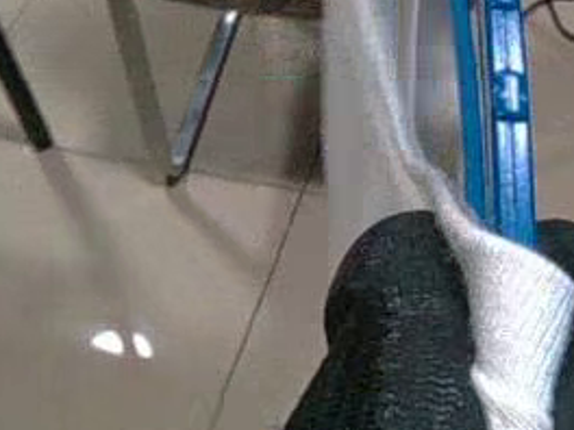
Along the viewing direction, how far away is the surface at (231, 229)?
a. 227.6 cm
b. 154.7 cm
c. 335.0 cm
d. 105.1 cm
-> d. 105.1 cm
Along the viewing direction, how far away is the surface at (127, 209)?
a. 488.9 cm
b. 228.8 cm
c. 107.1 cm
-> c. 107.1 cm
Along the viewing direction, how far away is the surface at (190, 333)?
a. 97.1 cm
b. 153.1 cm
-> a. 97.1 cm
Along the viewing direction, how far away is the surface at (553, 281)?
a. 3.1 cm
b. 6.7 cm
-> b. 6.7 cm
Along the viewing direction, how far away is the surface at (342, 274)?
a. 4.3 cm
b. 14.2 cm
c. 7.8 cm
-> c. 7.8 cm
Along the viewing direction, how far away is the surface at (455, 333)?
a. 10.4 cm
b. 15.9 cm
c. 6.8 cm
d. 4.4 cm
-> c. 6.8 cm
